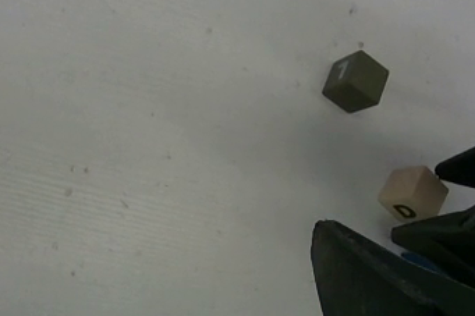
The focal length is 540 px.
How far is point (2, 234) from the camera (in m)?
0.292
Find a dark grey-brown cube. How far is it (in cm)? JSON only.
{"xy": [357, 78], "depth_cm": 37.1}
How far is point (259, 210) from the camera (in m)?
0.359
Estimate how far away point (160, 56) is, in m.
0.345
